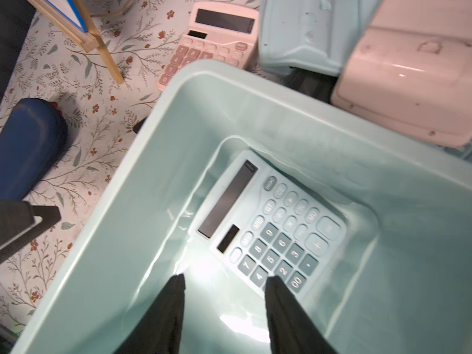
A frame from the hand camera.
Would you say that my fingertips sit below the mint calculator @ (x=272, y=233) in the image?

Yes.

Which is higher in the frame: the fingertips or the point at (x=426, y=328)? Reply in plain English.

In the frame, the fingertips appear higher than the point at (x=426, y=328).

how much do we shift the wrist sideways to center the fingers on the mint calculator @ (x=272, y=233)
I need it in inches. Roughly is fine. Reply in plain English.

For the fingers to line up with the mint calculator @ (x=272, y=233), the hand should shift 2 inches to the right.

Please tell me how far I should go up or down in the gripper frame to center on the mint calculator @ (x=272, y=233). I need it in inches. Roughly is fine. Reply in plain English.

The TCP, moving up or down in the tool frame to center on the mint calculator @ (x=272, y=233), needs to go 3 inches down.

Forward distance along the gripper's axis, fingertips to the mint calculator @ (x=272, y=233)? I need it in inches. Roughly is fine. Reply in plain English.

The forward distance from the fingertips along the gripper's axis to the mint calculator @ (x=272, y=233) is 4 inches.

